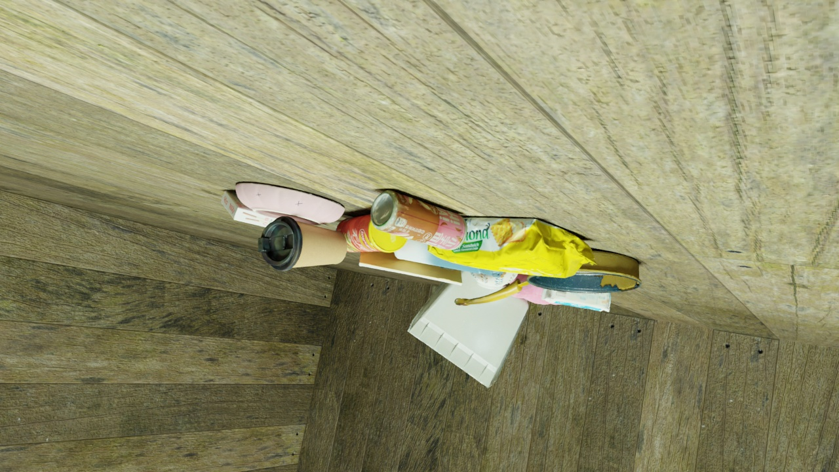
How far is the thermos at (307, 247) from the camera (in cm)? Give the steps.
Opposite edges: (258, 248), (344, 238)
Real size across the view ~ 15.2 cm
Size in the image = sqrt((344 - 258)**2 + (248 - 238)**2) = 87 px
Focal length ~ 600 px
Distance = focal length * real size / size in the image = 600 * 15.2 / 87 = 104.8 cm
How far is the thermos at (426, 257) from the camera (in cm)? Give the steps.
Opposite edges: (395, 251), (501, 271)
Real size across the view ~ 20.4 cm
Size in the image = sqrt((501 - 395)**2 + (271 - 251)**2) = 108 px
Distance = focal length * real size / size in the image = 600 * 20.4 / 108 = 113.3 cm
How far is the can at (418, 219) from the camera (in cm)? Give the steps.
Opposite edges: (372, 206), (465, 234)
Real size across the view ~ 14.0 cm
Size in the image = sqrt((465 - 372)**2 + (234 - 206)**2) = 97 px
Distance = focal length * real size / size in the image = 600 * 14.0 / 97 = 86.6 cm
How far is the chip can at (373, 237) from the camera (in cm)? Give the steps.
Opposite edges: (344, 237), (407, 239)
Real size across the view ~ 11.2 cm
Size in the image = sqrt((407 - 344)**2 + (239 - 237)**2) = 63 px
Distance = focal length * real size / size in the image = 600 * 11.2 / 63 = 106.7 cm
